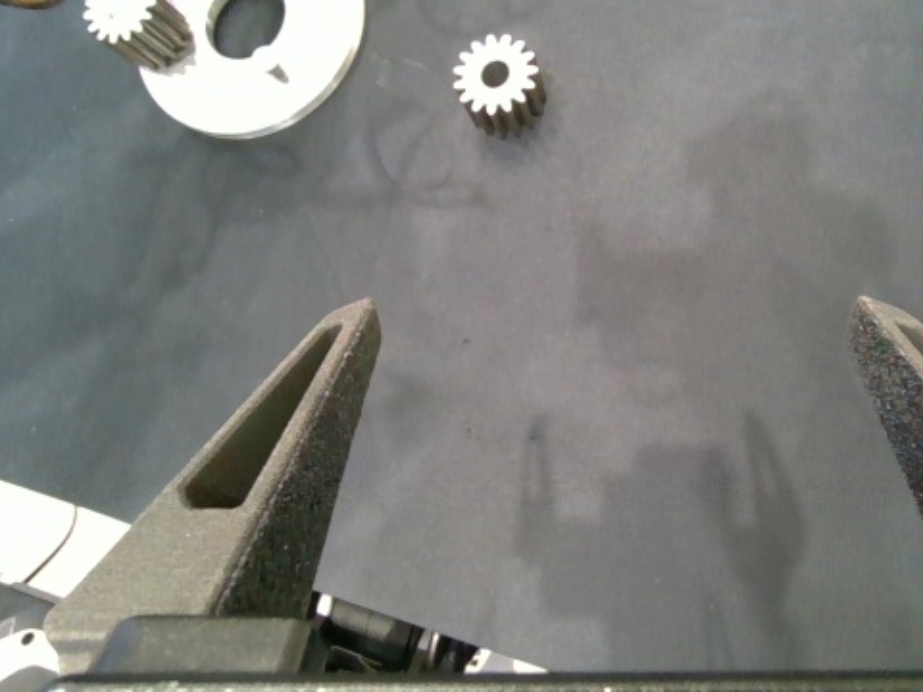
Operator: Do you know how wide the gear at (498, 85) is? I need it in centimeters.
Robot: 4.0 centimeters
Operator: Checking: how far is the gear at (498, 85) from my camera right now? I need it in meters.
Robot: 0.313 meters
